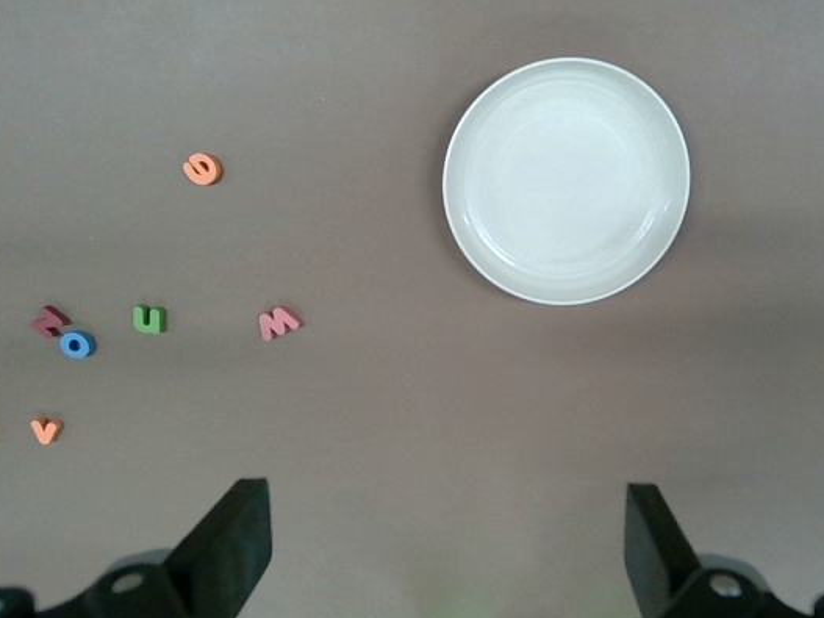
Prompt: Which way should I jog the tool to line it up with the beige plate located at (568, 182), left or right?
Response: right

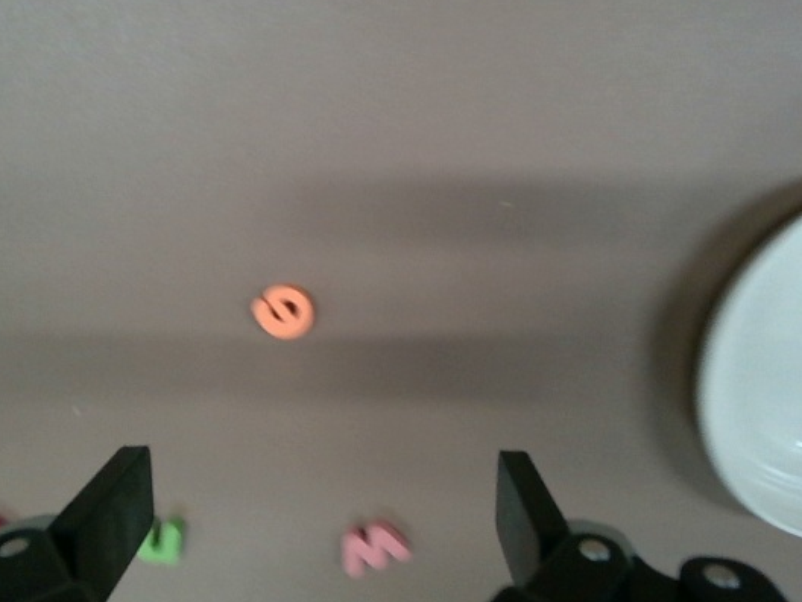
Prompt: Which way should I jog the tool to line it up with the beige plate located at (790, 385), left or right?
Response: right

